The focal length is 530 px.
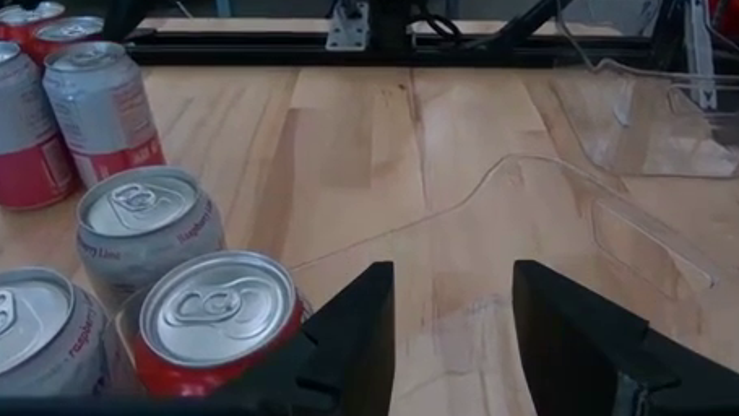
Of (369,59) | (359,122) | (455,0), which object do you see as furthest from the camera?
(455,0)

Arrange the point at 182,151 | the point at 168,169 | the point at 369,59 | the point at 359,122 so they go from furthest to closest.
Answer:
the point at 369,59 → the point at 359,122 → the point at 182,151 → the point at 168,169

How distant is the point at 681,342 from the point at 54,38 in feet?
1.665

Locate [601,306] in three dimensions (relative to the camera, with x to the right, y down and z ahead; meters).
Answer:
(0.036, 0.015, 0.080)

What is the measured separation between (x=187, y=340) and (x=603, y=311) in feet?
0.480

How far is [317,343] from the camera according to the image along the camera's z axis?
0.071 metres

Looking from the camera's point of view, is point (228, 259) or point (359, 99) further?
point (359, 99)

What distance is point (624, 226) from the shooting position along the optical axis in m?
0.423

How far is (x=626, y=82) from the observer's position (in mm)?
453

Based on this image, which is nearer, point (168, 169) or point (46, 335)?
point (46, 335)

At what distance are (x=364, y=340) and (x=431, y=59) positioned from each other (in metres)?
0.646

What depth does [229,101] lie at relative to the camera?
604 mm

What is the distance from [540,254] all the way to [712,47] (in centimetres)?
39.8

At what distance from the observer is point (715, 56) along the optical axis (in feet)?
1.889

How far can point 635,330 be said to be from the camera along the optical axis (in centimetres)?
7.1

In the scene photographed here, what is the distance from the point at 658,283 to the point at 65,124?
448mm

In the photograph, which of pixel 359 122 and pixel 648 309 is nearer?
pixel 648 309

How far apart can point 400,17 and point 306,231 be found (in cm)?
36.0

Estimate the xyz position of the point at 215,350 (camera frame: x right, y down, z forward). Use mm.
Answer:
(-51, 47, 179)

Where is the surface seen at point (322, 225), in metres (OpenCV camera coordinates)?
(-0.038, 0.014, 0.431)

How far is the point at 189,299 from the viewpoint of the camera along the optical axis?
0.197 metres

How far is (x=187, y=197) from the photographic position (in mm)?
267

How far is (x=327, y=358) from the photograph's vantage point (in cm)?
6.7
